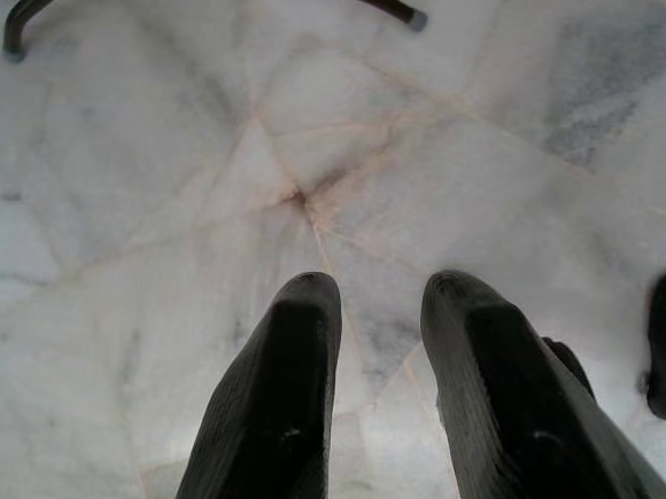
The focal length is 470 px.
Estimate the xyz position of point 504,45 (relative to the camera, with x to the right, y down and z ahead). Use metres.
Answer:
(0.243, -0.290, 0.652)

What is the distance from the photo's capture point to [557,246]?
626 mm

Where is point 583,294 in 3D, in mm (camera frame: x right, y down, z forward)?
(341, 61, 619)

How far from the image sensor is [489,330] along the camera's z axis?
2.68 inches

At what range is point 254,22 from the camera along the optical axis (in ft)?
2.347

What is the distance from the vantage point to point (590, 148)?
0.627 meters

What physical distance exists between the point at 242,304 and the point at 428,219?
11.65 inches

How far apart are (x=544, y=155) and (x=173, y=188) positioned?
1.776ft

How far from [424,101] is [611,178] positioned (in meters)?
0.278

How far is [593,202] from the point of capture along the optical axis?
2.043 ft

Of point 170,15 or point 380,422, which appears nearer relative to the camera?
point 380,422

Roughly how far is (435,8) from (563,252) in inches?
15.47

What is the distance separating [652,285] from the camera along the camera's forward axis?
60.7cm

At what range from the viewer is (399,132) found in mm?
667

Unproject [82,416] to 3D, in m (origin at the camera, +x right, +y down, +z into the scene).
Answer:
(-0.385, 0.258, 0.721)

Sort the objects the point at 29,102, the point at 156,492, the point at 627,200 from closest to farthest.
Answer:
the point at 627,200 → the point at 156,492 → the point at 29,102

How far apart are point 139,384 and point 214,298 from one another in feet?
0.579

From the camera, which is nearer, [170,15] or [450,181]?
[450,181]

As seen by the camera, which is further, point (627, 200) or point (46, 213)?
point (46, 213)

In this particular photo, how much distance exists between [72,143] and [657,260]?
2.952ft

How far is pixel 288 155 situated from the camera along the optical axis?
689mm

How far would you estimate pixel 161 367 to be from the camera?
0.704 meters

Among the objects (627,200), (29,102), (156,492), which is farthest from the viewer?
(29,102)
